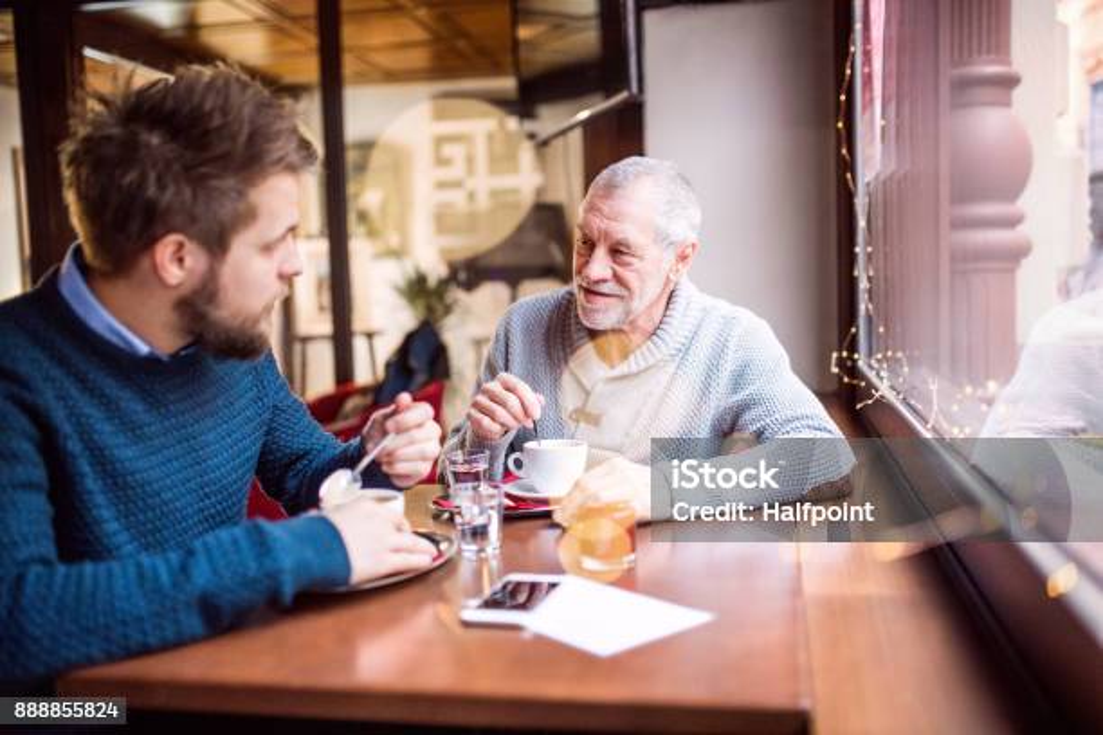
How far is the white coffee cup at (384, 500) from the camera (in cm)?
109.1
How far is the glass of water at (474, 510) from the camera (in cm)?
116.3
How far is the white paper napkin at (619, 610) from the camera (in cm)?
91.1
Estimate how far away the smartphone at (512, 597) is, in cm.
95.9
